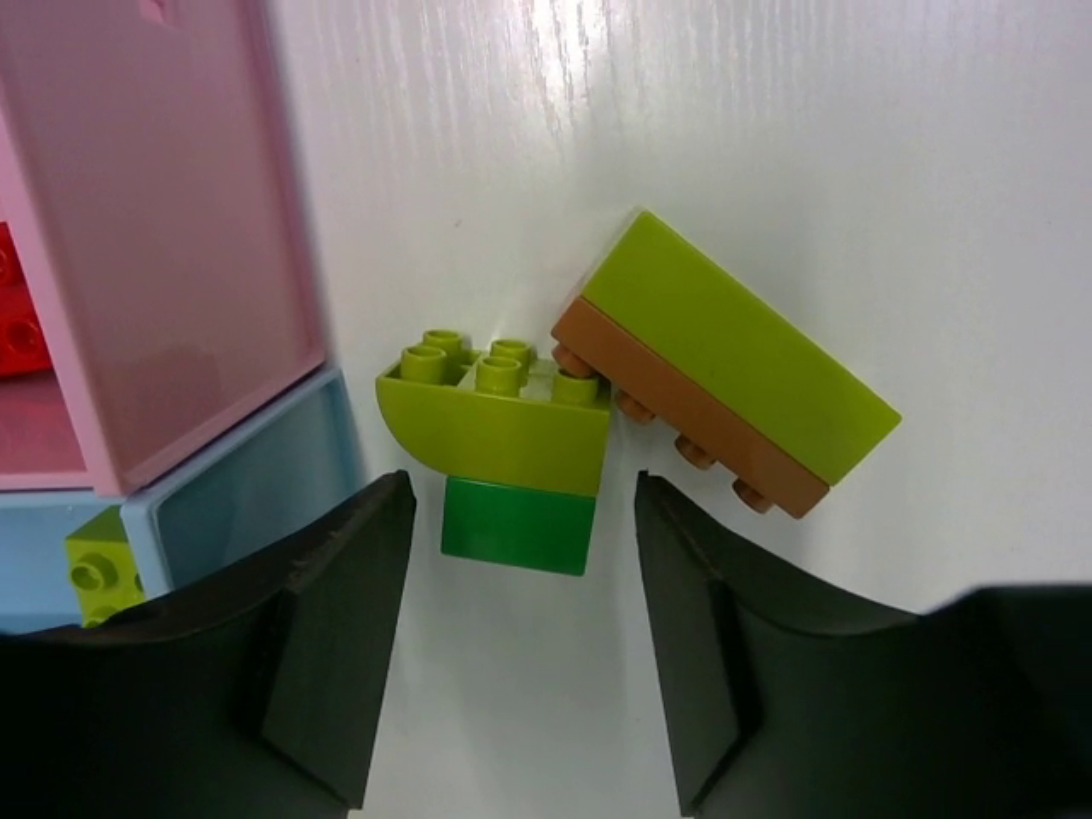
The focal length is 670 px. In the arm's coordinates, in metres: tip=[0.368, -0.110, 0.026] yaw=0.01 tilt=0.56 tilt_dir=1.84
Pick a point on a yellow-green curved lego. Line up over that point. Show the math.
Yellow-green curved lego: pixel (497, 429)
Going straight down, the gripper lands at: (522, 493)
Offset right in the picture ≈ -0.003 m
Offset up in the picture ≈ 0.018 m
Picture right, in the arm's axes = (cos(yaw), sin(yaw)) = (cos(0.01), sin(0.01)) = (1.000, 0.010)
Picture up, in the arm's axes = (-sin(yaw), cos(yaw)) = (-0.010, 1.000)
Move = offset right × picture right + offset up × picture up = -0.003 × (1.000, 0.010) + 0.018 × (-0.010, 1.000) = (-0.003, 0.018) m
Goal = tip + move = (0.368, -0.110) + (-0.003, 0.018) = (0.365, -0.092) m
Distance to move = √((-0.003)² + 0.018²) = 0.018 m
Lined up before the move (within 0.02 m)? 0.018 < 0.02, so yes
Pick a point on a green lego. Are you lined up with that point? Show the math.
Green lego: pixel (516, 524)
Going straight down, the gripper lands at: (522, 493)
Offset right in the picture ≈ 0.000 m
Offset up in the picture ≈ -0.003 m
Picture right, in the arm's axes = (cos(yaw), sin(yaw)) = (cos(0.01), sin(0.01)) = (1.000, 0.010)
Picture up, in the arm's axes = (-sin(yaw), cos(yaw)) = (-0.010, 1.000)
Move = offset right × picture right + offset up × picture up = 0.000 × (1.000, 0.010) + (-0.003) × (-0.010, 1.000) = (0.000, -0.003) m
Goal = tip + move = (0.368, -0.110) + (0.000, -0.003) = (0.368, -0.113) m
Distance to move = √(0.000² + (-0.003)²) = 0.003 m
Lined up (within 0.02 m)? 0.003 < 0.02, so yes
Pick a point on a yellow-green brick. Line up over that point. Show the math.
Yellow-green brick: pixel (96, 569)
Going straight down, the gripper lands at: (522, 493)
Offset right in the picture ≈ -0.085 m
Offset up in the picture ≈ -0.010 m
Picture right, in the arm's axes = (cos(yaw), sin(yaw)) = (cos(0.01), sin(0.01)) = (1.000, 0.010)
Picture up, in the arm's axes = (-sin(yaw), cos(yaw)) = (-0.010, 1.000)
Move = offset right × picture right + offset up × picture up = -0.085 × (1.000, 0.010) + (-0.010) × (-0.010, 1.000) = (-0.085, -0.011) m
Goal = tip + move = (0.368, -0.110) + (-0.085, -0.011) = (0.283, -0.121) m
Distance to move = √((-0.085)² + (-0.011)²) = 0.086 m
Lined up before the move (within 0.02 m)? 0.086 ≥ 0.02, so no
